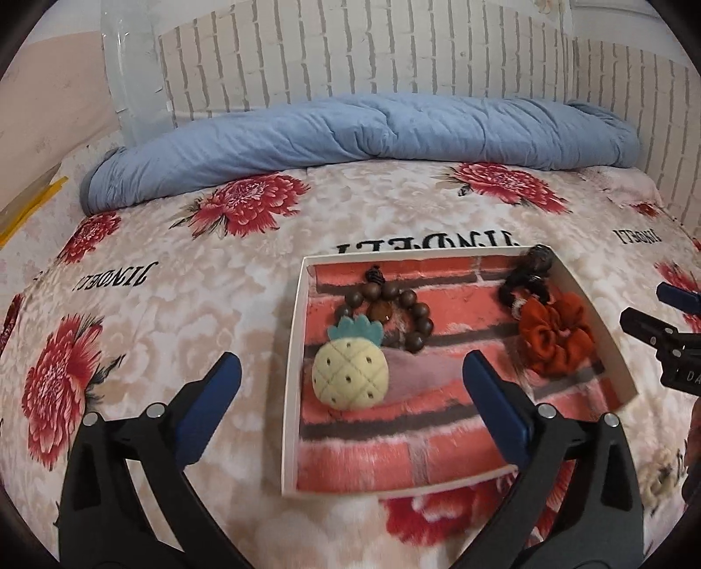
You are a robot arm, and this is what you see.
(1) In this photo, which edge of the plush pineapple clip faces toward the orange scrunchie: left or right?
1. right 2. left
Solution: 1
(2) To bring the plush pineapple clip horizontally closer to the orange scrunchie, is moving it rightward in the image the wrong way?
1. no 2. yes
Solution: 1
